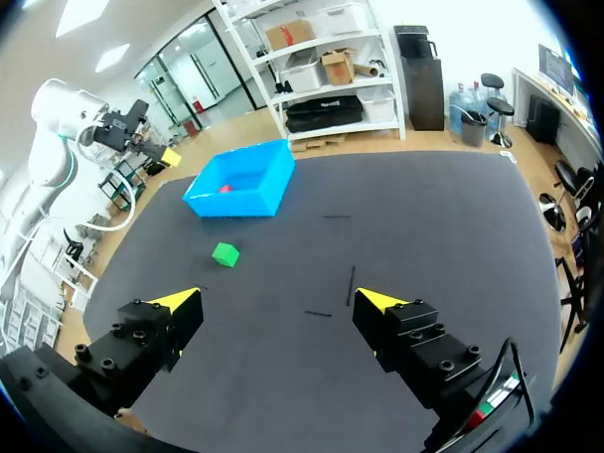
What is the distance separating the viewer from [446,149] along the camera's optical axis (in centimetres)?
134.0

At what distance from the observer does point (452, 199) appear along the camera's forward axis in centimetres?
29.2

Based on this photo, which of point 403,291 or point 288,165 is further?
point 288,165

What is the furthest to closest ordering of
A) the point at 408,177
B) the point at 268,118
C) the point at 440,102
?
the point at 268,118 → the point at 440,102 → the point at 408,177

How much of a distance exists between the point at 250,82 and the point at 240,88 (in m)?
0.231

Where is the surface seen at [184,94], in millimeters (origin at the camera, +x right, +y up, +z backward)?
(-2280, 2614, -3077)

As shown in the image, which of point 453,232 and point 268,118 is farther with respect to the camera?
point 268,118

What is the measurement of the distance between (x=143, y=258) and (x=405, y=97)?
2.102 m

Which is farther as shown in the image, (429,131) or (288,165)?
(429,131)

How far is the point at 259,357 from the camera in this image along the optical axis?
0.240 metres

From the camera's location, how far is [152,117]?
3.059 metres

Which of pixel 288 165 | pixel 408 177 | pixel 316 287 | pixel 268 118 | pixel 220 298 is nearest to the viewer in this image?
pixel 316 287

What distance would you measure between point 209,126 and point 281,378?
4.466 meters

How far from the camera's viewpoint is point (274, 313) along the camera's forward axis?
27.8 cm

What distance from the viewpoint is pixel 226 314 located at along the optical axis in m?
0.296

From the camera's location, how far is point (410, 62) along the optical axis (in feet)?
3.653

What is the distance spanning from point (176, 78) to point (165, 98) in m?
0.466

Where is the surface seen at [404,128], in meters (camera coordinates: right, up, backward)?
(0.898, 0.823, -1.510)

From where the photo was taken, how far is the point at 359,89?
1601mm

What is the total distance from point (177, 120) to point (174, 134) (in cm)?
32.7

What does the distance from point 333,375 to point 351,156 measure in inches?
16.43

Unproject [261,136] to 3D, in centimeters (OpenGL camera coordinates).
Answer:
(-48.3, 110.9, -239.6)

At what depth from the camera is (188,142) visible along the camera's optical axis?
3.520 m
